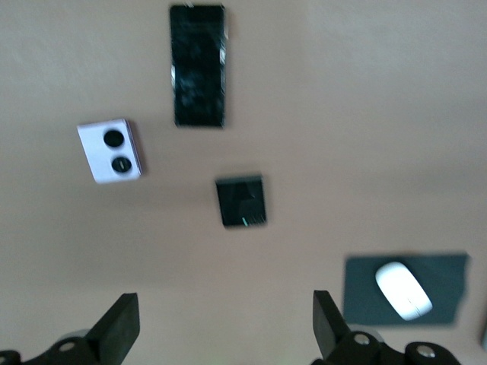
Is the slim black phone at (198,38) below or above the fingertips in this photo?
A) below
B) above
B) above
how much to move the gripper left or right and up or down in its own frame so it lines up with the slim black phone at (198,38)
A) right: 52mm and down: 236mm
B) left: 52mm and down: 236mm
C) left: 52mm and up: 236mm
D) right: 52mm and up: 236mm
C) left: 52mm and up: 236mm
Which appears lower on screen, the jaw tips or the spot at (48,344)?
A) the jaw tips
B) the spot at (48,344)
B) the spot at (48,344)
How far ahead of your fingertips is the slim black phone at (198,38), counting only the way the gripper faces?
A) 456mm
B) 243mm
B) 243mm
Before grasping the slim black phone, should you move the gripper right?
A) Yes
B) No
B) No
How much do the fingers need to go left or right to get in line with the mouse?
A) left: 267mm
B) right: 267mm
B) right: 267mm
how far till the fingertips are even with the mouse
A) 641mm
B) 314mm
B) 314mm
